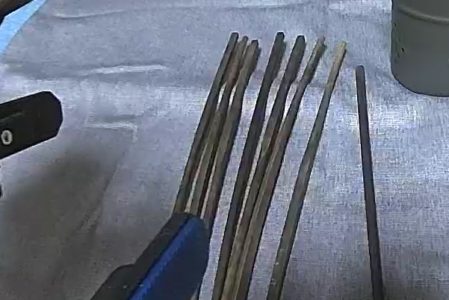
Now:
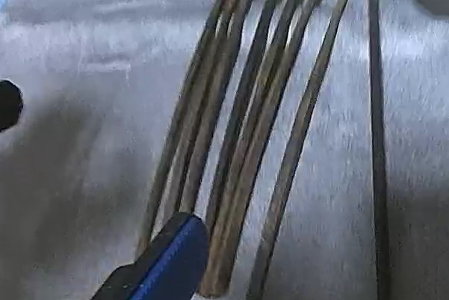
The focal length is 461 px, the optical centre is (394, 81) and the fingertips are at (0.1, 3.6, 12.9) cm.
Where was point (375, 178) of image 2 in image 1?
[368, 228]
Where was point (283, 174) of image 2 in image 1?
[288, 225]
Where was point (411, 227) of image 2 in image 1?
[400, 268]
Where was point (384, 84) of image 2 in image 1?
[372, 149]
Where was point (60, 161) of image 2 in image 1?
[72, 208]
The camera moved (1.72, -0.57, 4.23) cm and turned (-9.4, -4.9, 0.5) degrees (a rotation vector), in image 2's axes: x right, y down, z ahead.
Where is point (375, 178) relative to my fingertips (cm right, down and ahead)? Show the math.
Match in image 1: (368, 228)
Lens distortion: small
With the camera's turn undone = (368, 228) rotated by (9.4, 4.9, -0.5) degrees = (409, 148)
Disparity in x = 409 - 375 = 34 px
Pixels from centre = 409 - 394 = 15 px
Depth = (focal length × move right - pixels from centre × move ahead) / disparity = (461 × 1.72 - 15 × 4.23) / 34 = (792.92 - 63.45) / 34 = 729.47 / 34 = 21.5 cm
Right of the camera = (x - centre x) × depth / focal length = (375 - 394) × 21.5 / 461 = -0.9 cm
Down from the camera = (y - centre y) × depth / focal length = (178 - 81) × 21.5 / 461 = 4.5 cm
From the fingertips = (right, down, depth) - fingertips = (-0.9, 4.5, 21.5) - (0.1, 3.6, 12.9) = (-1.0, 0.9, 8.6) cm
Between the fingers? no
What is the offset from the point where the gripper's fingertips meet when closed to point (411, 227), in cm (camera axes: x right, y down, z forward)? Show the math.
Match in image 1: (400, 268)
Lens distortion: too large to triangulate
Depth by eye ≈ 20.7 cm
Right of the camera ≈ 0.8 cm
Down from the camera ≈ 6.8 cm
From the fingertips = (right, down, depth) - fingertips = (0.8, 6.8, 20.7) - (0.1, 3.6, 12.9) = (0.7, 3.2, 7.8) cm
Between the fingers? no
